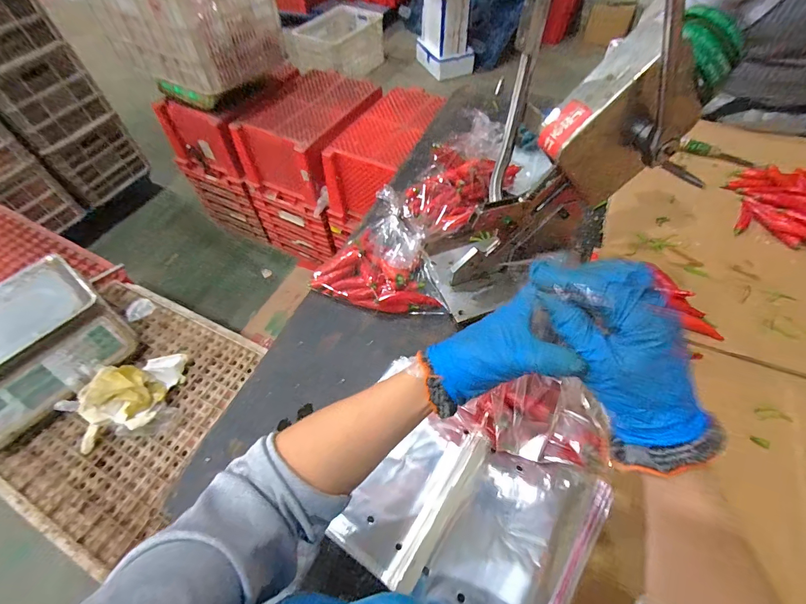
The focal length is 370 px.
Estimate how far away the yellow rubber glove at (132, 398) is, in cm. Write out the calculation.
Endpoints: (75, 411), (188, 359)
True span: about 25.4 cm
Span in pixels = sqrt((188 - 75)^2 + (411 - 359)^2) = 124 px
Distance = focal length * true span / span in pixels = 370 * 25.4 / 124 = 75.8 cm
